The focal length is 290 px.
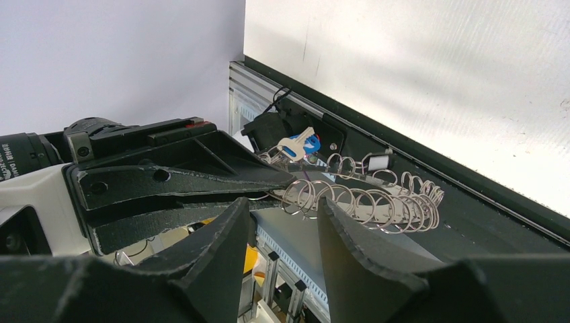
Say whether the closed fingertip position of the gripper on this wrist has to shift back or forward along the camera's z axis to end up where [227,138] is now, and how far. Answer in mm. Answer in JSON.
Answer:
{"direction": "forward", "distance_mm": 69}

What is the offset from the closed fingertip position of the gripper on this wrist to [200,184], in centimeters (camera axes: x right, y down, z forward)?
(-5.1, -0.6, 2.7)

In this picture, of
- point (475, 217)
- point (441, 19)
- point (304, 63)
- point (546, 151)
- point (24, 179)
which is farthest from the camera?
point (304, 63)

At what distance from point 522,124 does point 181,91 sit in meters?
0.685

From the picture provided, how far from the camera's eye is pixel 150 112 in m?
0.707

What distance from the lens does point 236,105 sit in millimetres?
824

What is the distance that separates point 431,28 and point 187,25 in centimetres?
52.1

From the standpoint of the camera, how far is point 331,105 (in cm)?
55.8

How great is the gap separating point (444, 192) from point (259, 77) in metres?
0.476

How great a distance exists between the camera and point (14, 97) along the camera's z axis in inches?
20.91

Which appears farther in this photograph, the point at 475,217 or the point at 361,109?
the point at 361,109

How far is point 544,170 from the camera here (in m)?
0.334

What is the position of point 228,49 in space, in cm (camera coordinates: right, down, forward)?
(-15.0, -29.9, 75.5)

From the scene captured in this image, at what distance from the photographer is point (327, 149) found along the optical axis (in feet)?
1.917

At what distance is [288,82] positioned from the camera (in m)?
0.625

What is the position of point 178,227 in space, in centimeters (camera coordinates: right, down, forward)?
(-6.8, 4.0, 18.5)

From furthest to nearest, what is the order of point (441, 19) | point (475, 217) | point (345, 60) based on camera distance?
1. point (345, 60)
2. point (475, 217)
3. point (441, 19)

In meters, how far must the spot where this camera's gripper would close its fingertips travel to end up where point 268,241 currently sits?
0.805

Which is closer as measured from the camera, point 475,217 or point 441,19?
point 441,19

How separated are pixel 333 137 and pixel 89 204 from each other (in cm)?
46.1

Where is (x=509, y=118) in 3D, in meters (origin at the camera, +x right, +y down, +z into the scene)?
(0.268, -0.055, 0.344)

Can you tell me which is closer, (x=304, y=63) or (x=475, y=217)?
(x=475, y=217)

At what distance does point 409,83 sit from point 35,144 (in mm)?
436

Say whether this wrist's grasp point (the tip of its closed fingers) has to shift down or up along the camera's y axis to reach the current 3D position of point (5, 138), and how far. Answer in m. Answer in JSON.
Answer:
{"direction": "up", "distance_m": 0.036}

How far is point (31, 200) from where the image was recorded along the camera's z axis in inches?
6.16

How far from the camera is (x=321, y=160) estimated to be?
1.992 ft

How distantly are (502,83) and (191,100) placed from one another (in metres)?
0.662
